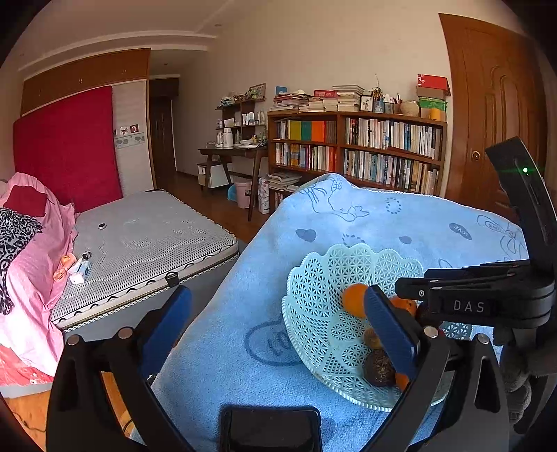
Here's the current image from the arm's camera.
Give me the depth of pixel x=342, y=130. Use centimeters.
150.5 centimeters.
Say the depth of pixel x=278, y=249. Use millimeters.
289 millimeters.
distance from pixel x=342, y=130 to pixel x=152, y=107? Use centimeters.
492.7 centimeters.
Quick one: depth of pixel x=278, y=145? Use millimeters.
2082 millimeters.
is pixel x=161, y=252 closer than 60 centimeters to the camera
Nope.
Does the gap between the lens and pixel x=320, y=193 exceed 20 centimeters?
Yep.
